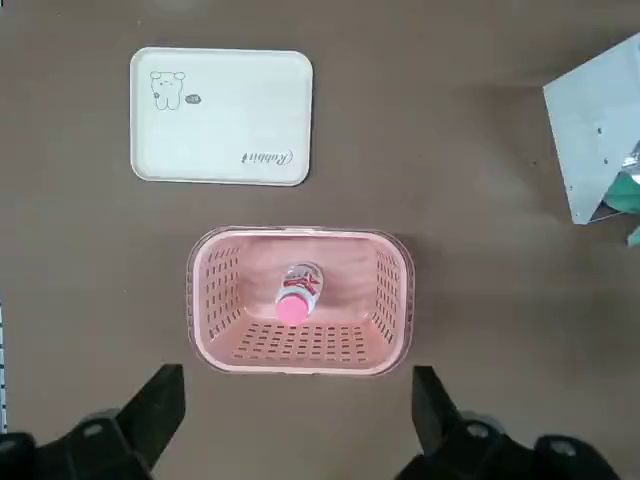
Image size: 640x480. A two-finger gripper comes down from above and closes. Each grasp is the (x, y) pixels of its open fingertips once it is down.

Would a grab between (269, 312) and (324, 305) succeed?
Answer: Yes

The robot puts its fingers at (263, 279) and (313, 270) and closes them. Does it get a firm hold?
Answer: No

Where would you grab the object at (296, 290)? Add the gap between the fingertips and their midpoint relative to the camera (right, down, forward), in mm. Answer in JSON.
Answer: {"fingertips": [[270, 307], [319, 295]], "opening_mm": 66, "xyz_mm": [-34, 73, 506]}

